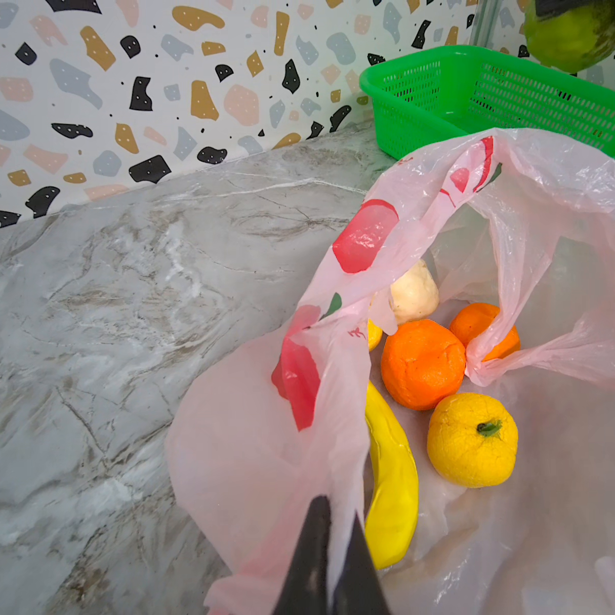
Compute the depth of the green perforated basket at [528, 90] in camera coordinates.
0.546 meters
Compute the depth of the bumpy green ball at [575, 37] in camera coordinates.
0.257 meters
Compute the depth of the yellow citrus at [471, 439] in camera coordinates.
0.239 meters
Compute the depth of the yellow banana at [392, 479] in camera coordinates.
0.240 meters
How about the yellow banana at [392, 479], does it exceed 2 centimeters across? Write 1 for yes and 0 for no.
1
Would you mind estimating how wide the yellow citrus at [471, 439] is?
0.062 meters
